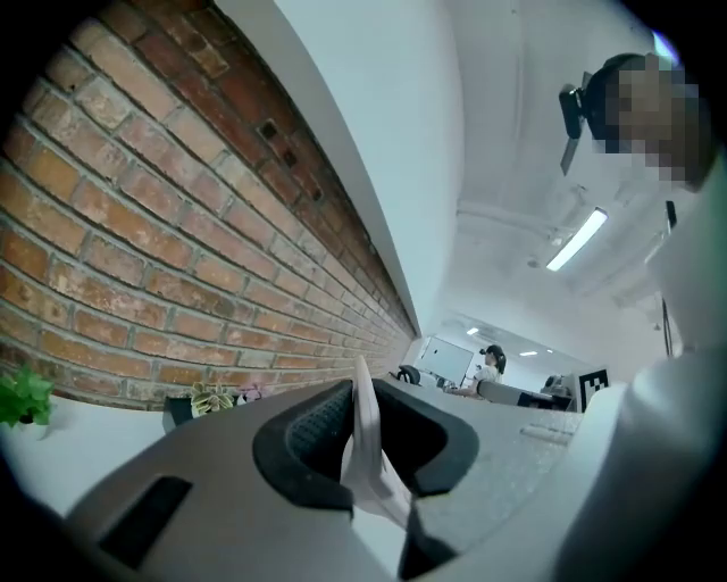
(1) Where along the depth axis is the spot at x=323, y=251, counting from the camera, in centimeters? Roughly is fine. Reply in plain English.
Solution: Seen from the camera, the spot at x=323, y=251 lies at a depth of 51 centimeters.
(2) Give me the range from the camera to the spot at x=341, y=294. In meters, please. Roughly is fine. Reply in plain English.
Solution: The z-distance from the camera to the spot at x=341, y=294 is 0.67 meters.
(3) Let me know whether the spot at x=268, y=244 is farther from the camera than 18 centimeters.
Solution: Yep.
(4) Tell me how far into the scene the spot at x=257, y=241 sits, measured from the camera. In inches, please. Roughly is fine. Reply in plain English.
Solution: The estimated depth of the spot at x=257, y=241 from the camera is 13 inches.
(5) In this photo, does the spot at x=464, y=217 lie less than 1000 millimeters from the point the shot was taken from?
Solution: Nope.
